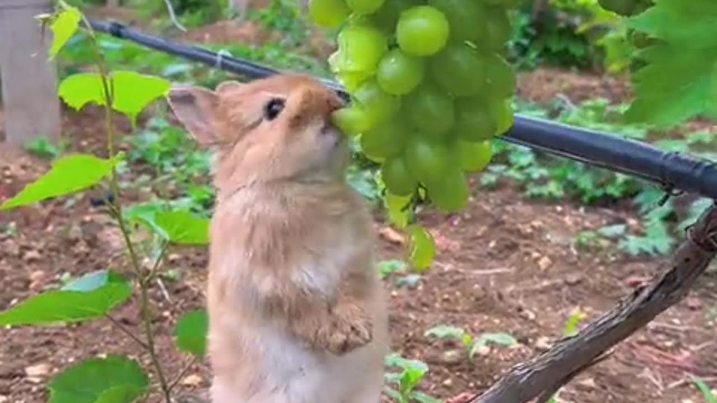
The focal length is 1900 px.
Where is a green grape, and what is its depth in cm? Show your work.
Position in the image: (429, 109)
Opposite edges: (415, 89), (446, 132)
Apparent size = √((446 − 415)² + (132 − 89)²) = 53 px
True size ≈ 2.1 cm
Depth = focal length × true size / apparent size = 1900 × 2.1 / 53 = 75.3 cm
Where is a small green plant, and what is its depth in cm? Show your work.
Position in the image: (470, 339)
Opposite edges: (424, 333), (516, 343)
Apparent size = √((516 − 424)² + (343 − 333)²) = 93 px
True size ≈ 7.9 cm
Depth = focal length × true size / apparent size = 1900 × 7.9 / 93 = 161.4 cm
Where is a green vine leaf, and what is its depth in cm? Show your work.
Position in the image: (120, 90)
Opposite edges: (57, 90), (166, 92)
Apparent size = √((166 − 57)² + (92 − 90)²) = 109 px
True size ≈ 6.5 cm
Depth = focal length × true size / apparent size = 1900 × 6.5 / 109 = 113.3 cm
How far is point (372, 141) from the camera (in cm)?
78.4
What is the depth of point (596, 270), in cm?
195.0
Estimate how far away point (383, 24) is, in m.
0.772
